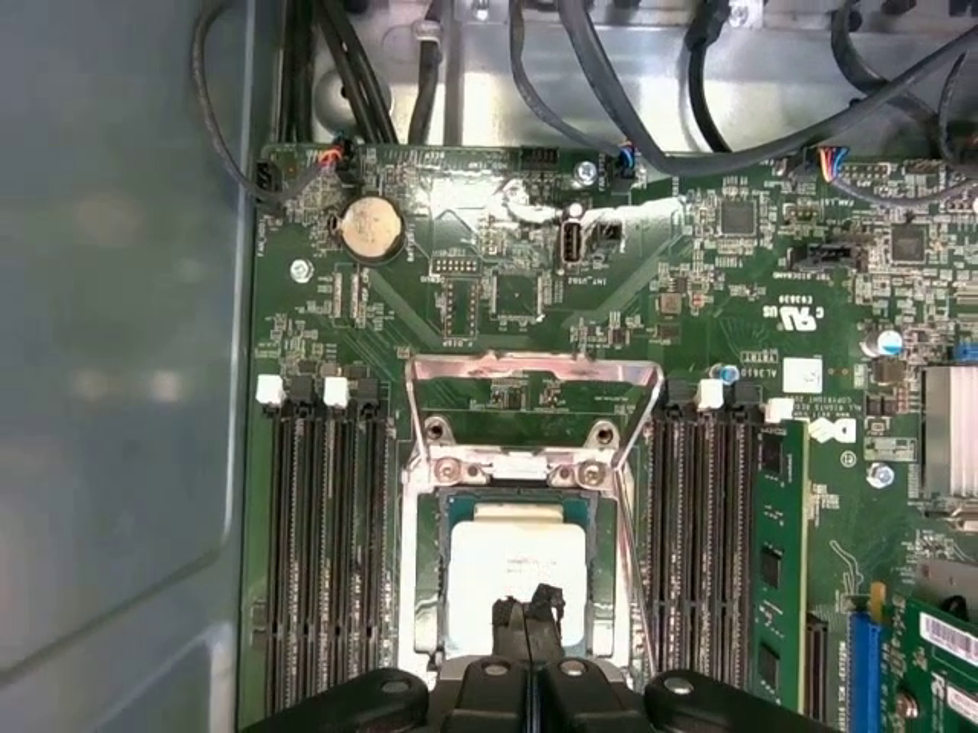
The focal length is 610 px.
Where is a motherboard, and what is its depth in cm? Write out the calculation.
Position in the image: (670, 400)
Edge pixels: (247, 435), (967, 442)
Size in pixels = √((967 - 247)² + (442 - 435)²) = 720 px
Real size ≈ 23.3 cm
Distance = focal length · real size / size in pixels = 610 · 23.3 / 720 = 19.7 cm
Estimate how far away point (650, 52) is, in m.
0.22
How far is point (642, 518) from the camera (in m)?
0.20
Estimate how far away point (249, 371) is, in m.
0.20
